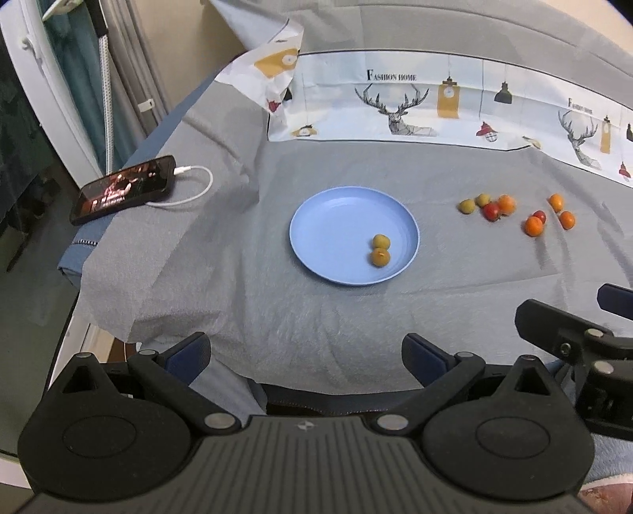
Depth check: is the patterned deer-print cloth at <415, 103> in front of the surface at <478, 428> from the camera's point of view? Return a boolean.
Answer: false
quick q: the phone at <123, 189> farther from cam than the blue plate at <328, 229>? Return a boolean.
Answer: false
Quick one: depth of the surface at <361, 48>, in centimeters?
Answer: 55.4 centimeters
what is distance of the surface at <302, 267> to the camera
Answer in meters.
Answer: 0.420 meters
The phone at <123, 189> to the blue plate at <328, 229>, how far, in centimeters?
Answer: 30.4 centimeters
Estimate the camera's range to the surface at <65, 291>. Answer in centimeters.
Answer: 80.6 centimeters
